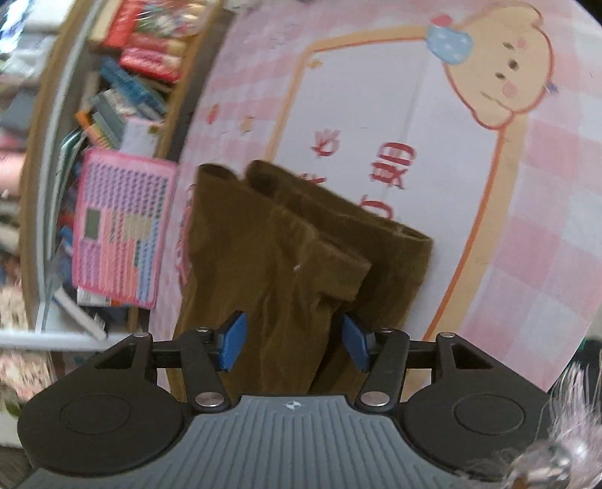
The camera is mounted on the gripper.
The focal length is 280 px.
Question: So which is further, point 163,133 or point 344,179?
Answer: point 163,133

Question: What distance separates point 411,297 from the camera? Roughly is fine.
Answer: 5 inches

Question: is point 467,337 closer than 2 inches to the camera
(Y/N)
Answer: N

Question: If you stretched a string from point 496,183 straight to point 326,439, how long would it be? Roughly is fine.
Answer: 5 inches

Question: Out of point 496,183 and point 326,439, which one is the farther away?
Answer: point 496,183

Question: how far is point 411,297 from point 344,179 in real life
Roughly is fine.
Answer: 4 inches

Question: How far away does point 151,295 sit from the point where this was shot? Roughly is fine.
Answer: 22 inches

